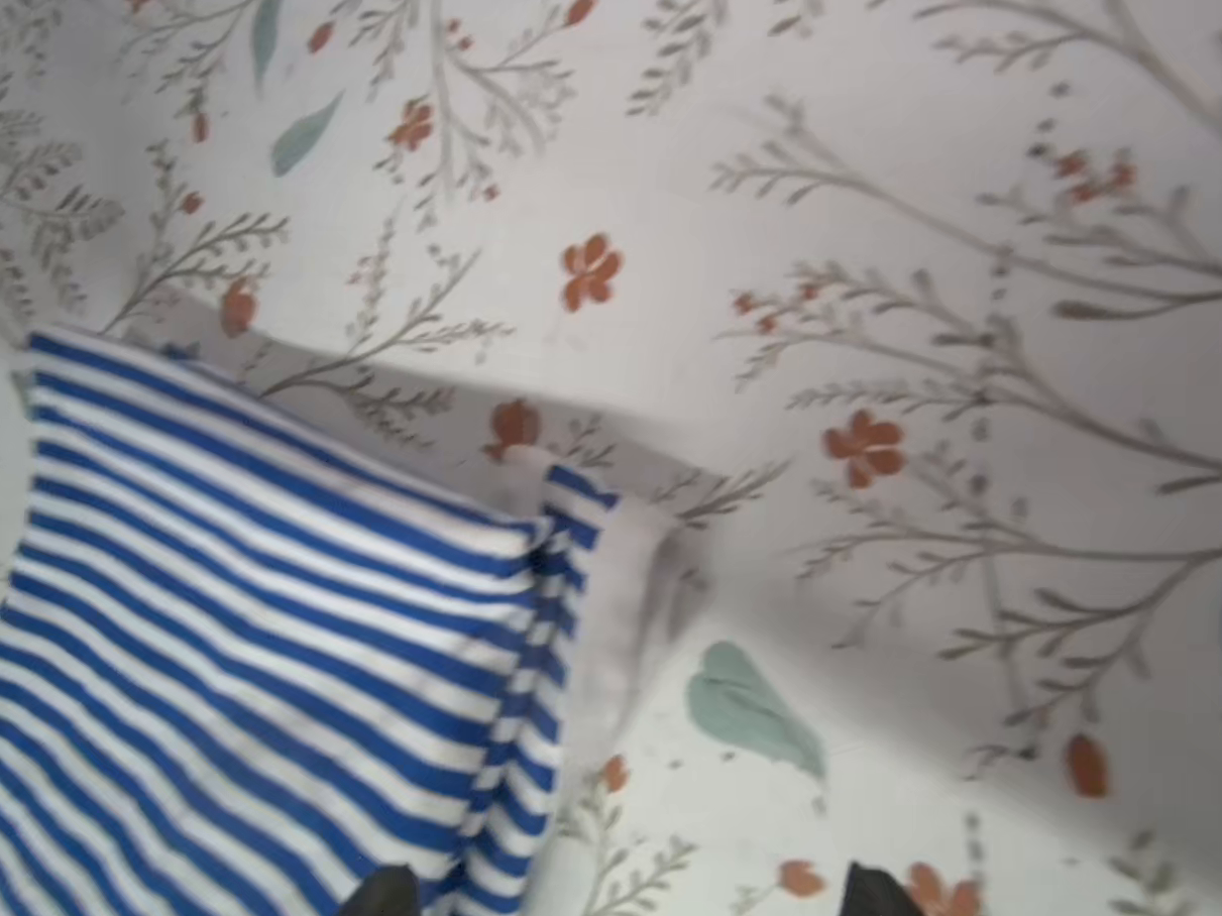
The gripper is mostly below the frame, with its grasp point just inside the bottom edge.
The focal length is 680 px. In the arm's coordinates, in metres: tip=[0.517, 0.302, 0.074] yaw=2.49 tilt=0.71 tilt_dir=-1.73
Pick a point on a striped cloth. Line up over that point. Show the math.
Striped cloth: at (291, 658)
Where the gripper would land: (714, 818)
Offset right in the picture ≈ -0.099 m
Offset up in the picture ≈ 0.030 m
Picture right, in the arm's axes = (cos(yaw), sin(yaw)) = (cos(2.49), sin(2.49)) = (-0.795, 0.606)
Picture up, in the arm's axes = (-sin(yaw), cos(yaw)) = (-0.606, -0.795)
Move = offset right × picture right + offset up × picture up = -0.099 × (-0.795, 0.606) + 0.030 × (-0.606, -0.795) = (0.061, -0.084) m
Target = tip + move = (0.517, 0.302) + (0.061, -0.084) = (0.578, 0.218) m
Distance to move = √(0.061² + (-0.084)²) = 0.104 m
Already lined up (within 0.02 m)? 0.104 ≥ 0.02, so no
